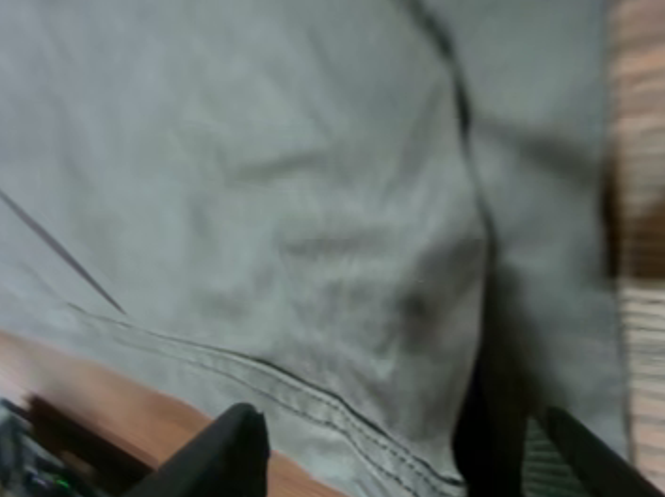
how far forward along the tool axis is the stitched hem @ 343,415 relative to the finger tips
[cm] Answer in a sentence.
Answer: Looking down the gripper's axis, the fingertips are behind the stitched hem @ 343,415 by 7.6 cm.
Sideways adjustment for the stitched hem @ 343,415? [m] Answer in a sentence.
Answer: To be in line with the stitched hem @ 343,415, the fingertips should slide 0.016 m to the left.
